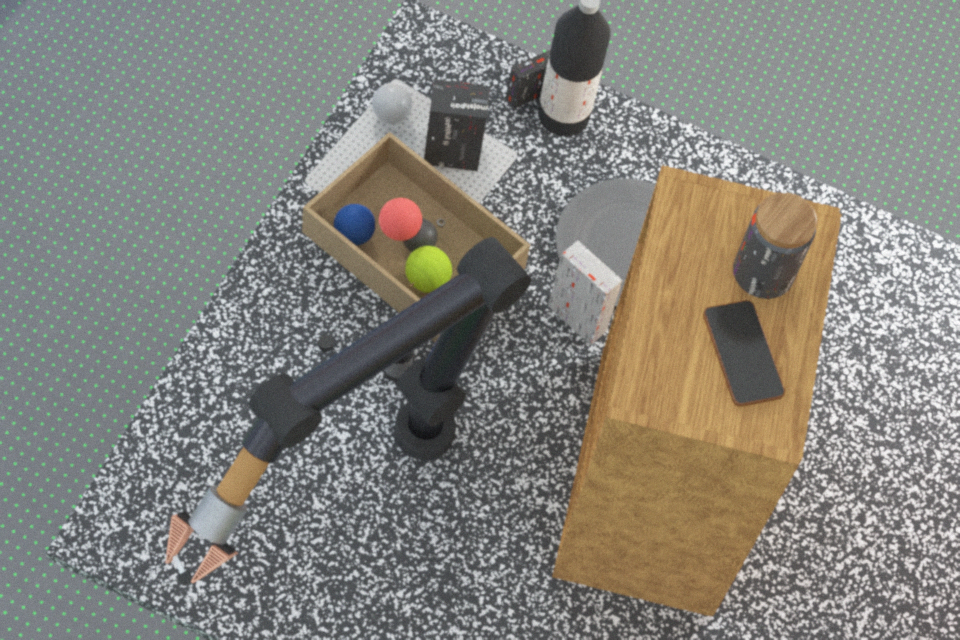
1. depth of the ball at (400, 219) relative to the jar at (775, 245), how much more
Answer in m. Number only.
0.62
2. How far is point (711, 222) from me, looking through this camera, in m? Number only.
2.61
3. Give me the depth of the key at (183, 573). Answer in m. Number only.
2.77
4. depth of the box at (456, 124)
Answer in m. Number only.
3.15
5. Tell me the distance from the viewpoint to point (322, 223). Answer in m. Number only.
3.10
